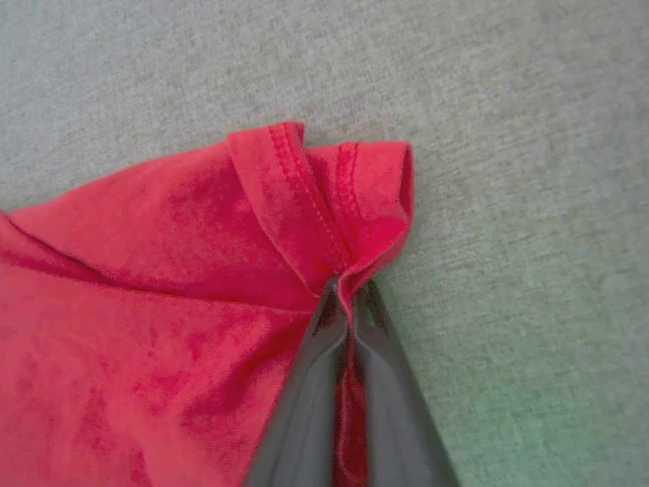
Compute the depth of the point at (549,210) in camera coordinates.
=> It's roughly 8.2 cm from the lens.
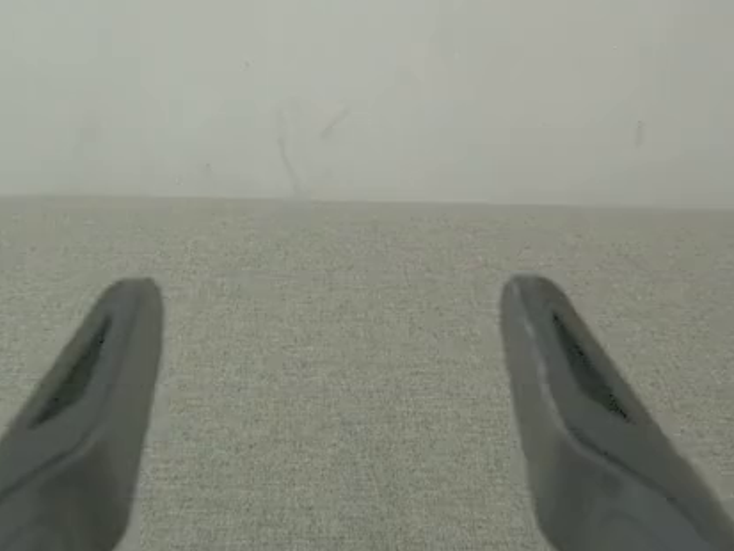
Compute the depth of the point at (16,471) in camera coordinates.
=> It's roughly 7.6 cm from the lens.
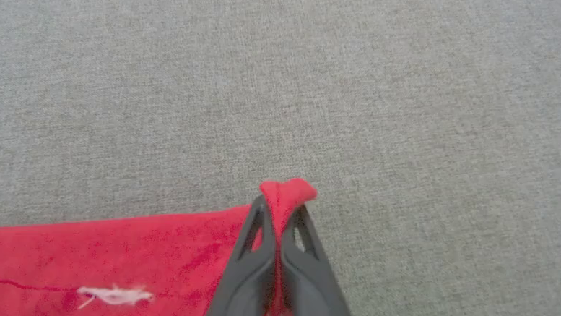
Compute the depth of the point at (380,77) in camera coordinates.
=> It's roughly 18.5 cm from the lens.
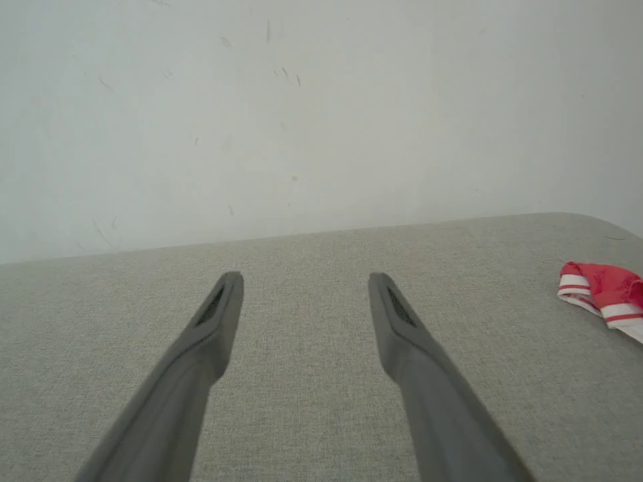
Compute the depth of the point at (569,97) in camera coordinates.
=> It's roughly 52.0 cm from the lens.
